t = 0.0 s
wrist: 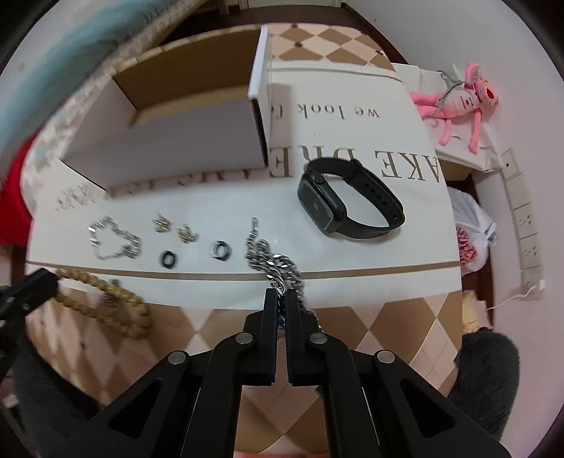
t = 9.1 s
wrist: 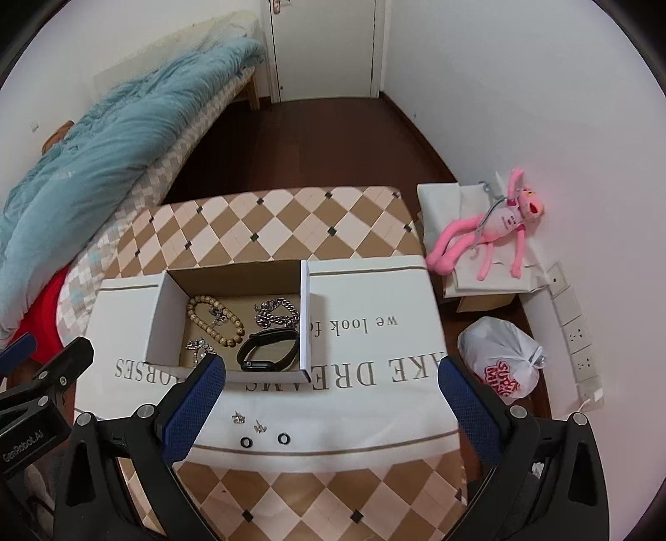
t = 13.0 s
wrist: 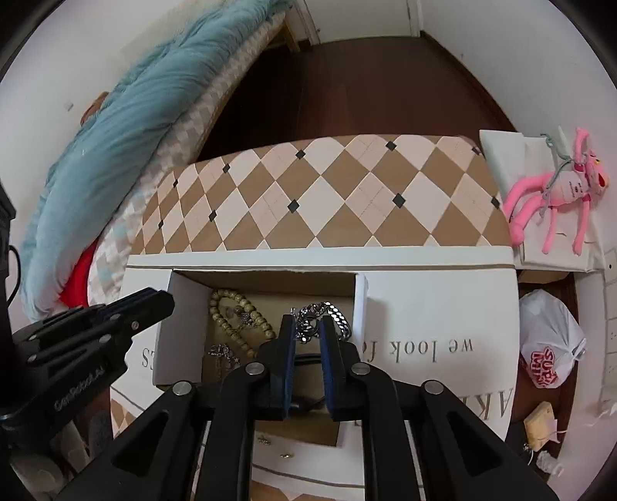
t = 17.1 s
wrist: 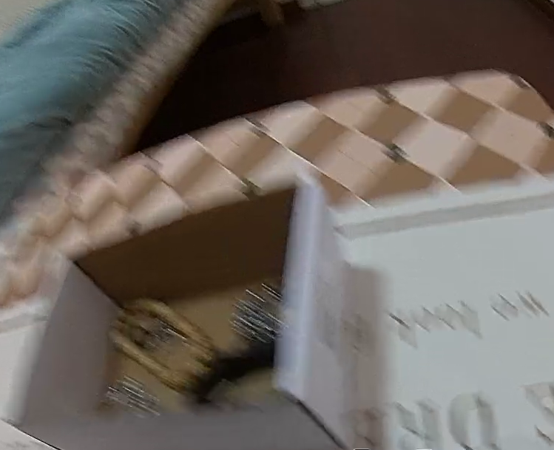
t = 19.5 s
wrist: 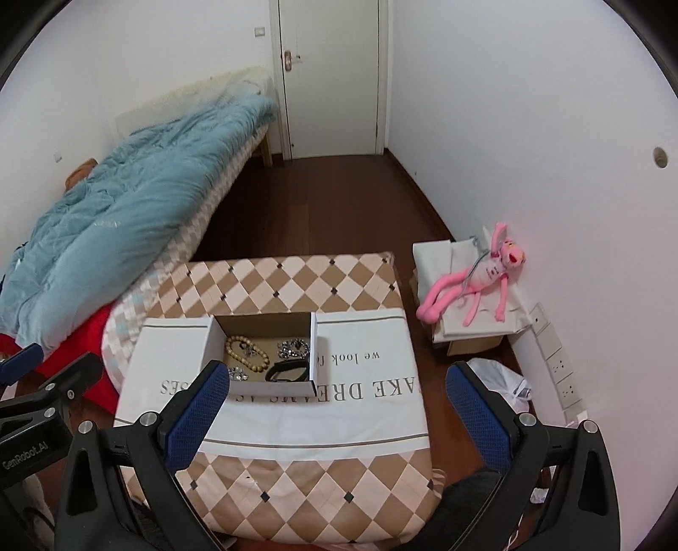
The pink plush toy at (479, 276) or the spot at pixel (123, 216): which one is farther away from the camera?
the pink plush toy at (479, 276)
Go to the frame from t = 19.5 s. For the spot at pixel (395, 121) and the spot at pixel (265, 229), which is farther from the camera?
the spot at pixel (395, 121)
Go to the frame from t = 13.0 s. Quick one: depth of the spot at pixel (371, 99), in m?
0.934 meters
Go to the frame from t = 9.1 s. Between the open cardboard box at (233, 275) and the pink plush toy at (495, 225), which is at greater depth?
the pink plush toy
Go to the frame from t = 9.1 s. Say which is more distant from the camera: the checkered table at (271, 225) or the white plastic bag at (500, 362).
the white plastic bag
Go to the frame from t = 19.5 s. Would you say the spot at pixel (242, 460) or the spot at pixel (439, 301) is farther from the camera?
the spot at pixel (439, 301)
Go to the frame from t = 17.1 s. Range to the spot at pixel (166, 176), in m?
0.441 meters
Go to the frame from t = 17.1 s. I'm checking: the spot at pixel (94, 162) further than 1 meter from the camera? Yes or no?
no
